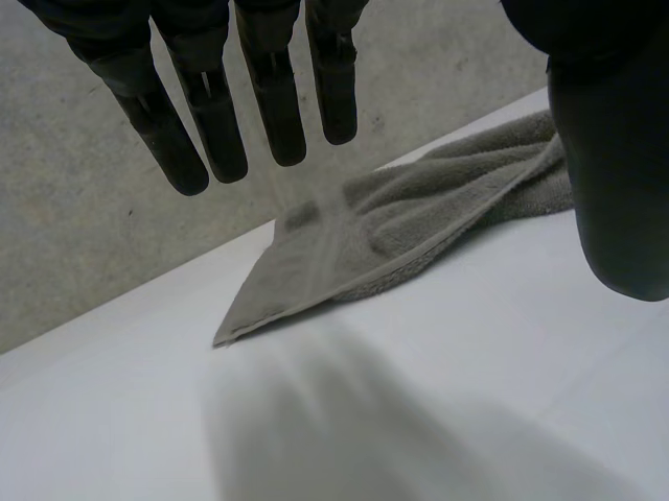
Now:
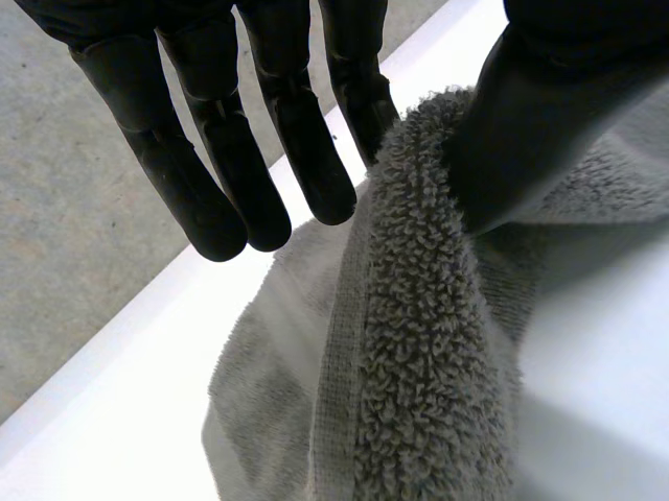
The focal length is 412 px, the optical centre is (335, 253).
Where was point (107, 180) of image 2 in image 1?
[139, 166]
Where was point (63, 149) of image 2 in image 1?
[106, 124]
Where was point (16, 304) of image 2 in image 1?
[3, 264]
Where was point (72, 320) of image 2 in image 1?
[54, 298]
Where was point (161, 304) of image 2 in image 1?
[143, 311]
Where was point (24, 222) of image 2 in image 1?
[41, 185]
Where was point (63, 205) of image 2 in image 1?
[86, 178]
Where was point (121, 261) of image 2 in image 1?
[125, 252]
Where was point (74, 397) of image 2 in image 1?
[12, 384]
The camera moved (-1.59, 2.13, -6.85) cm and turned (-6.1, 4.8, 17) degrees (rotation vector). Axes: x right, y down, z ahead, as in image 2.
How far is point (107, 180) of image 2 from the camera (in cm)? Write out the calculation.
Match in image 1: (139, 166)
Lens distortion: small
With the camera's turn undone = (139, 166) rotated by (6.1, -4.8, -17) degrees = (65, 186)
Shift in x = 65 - 107 = -42 px
Pixels from centre = 65 - 335 = -270 px
Depth = (focal length * move right - pixels from centre * move ahead) / shift = (412 * (-1.59) - (-270) * (-6.85)) / (-42) = (-655.08 - 1849.5) / (-42) = -2504.58 / (-42) = 59.6 cm
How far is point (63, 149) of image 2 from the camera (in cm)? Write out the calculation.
Match in image 1: (106, 124)
Lens distortion: small
With the camera's turn undone = (106, 124) rotated by (6.1, -4.8, -17) degrees = (13, 152)
Shift in x = 13 - 63 = -50 px
Pixels from centre = 13 - 335 = -322 px
Depth = (focal length * move right - pixels from centre * move ahead) / shift = (412 * (-1.59) - (-322) * (-6.85)) / (-50) = (-655.08 - 2205.7) / (-50) = -2860.78 / (-50) = 57.2 cm
